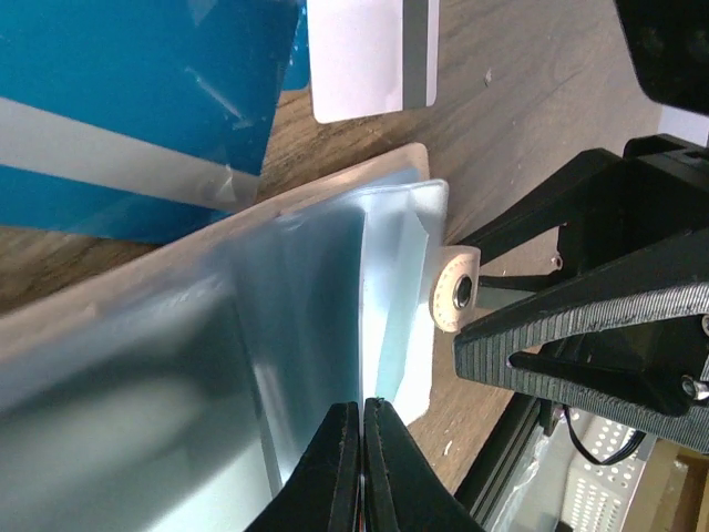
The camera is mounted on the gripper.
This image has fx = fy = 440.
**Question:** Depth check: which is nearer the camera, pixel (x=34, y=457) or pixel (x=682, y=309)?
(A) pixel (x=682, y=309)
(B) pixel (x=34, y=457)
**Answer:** B

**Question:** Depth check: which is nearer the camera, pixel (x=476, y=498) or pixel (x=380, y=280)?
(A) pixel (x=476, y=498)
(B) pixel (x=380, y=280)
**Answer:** B

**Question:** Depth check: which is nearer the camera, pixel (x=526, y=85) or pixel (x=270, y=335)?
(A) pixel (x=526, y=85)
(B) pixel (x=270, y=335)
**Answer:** B

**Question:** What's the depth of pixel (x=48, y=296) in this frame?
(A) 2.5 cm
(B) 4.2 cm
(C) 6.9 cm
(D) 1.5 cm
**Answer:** C

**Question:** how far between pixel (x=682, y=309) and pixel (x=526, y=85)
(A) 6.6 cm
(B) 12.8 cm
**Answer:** B

